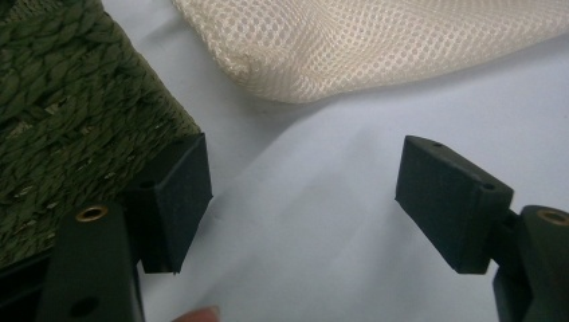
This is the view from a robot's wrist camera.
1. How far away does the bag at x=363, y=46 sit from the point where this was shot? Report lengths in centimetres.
14.1 centimeters
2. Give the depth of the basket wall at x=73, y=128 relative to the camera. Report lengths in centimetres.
7.8 centimeters
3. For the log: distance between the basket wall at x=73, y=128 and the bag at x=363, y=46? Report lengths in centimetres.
12.4 centimeters
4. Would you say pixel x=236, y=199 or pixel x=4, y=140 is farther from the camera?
pixel x=236, y=199
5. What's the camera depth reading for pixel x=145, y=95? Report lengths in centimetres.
8.7 centimeters
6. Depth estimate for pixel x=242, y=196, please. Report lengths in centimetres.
12.3 centimeters
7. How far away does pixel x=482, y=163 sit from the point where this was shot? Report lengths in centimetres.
12.7 centimeters
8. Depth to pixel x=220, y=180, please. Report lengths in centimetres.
12.6 centimeters
